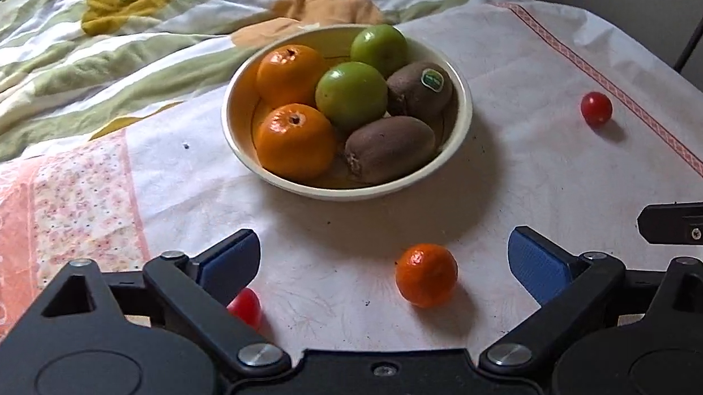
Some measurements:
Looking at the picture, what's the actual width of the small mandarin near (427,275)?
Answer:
3.9 centimeters
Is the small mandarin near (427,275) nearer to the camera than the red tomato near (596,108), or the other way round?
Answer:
the small mandarin
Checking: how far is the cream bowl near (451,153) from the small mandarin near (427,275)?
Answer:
9.2 centimeters
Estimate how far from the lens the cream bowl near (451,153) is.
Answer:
29.2 centimeters
